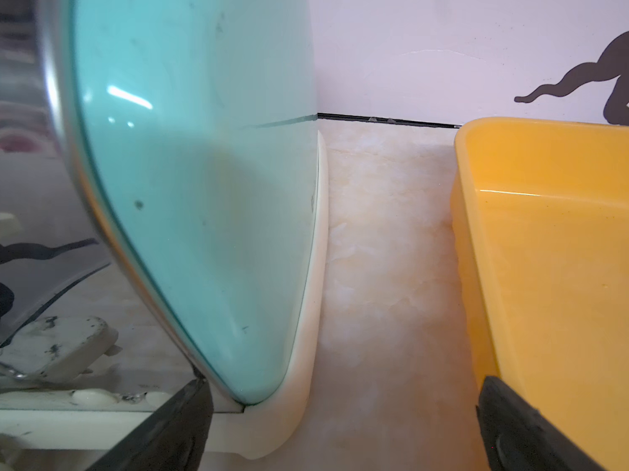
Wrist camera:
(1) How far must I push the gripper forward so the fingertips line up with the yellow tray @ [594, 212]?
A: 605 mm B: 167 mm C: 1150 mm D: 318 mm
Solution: B: 167 mm
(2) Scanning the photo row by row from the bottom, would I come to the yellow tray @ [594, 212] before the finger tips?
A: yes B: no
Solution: B: no
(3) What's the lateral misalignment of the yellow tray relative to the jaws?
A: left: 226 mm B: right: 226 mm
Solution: B: right: 226 mm
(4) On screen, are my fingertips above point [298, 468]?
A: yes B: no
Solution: A: yes
